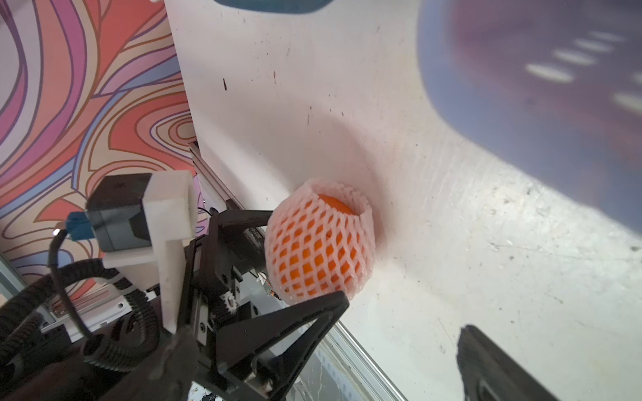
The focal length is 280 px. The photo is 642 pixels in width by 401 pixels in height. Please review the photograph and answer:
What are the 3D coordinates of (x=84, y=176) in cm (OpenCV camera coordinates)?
(-46.0, -4.5, 55.3)

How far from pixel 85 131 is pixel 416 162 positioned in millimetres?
614

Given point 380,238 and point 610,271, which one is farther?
point 380,238

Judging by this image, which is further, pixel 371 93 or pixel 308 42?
pixel 308 42

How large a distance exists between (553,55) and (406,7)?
71mm

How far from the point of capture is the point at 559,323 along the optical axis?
13.5 centimetres

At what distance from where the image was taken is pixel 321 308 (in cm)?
18.6

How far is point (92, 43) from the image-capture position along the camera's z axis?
1.526 feet

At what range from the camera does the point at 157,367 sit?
0.264 feet

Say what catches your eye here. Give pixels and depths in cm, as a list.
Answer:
- bare orange (333, 203): 20.7 cm

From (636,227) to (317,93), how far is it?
19.0 centimetres

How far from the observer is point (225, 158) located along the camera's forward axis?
467mm

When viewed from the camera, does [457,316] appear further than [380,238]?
No

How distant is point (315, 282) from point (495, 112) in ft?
0.47

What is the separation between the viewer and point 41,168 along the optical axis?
50.7cm

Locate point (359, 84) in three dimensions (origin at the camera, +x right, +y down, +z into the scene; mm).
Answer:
(26, -72, 179)

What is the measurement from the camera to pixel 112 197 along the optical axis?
15.2cm

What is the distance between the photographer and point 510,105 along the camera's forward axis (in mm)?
116
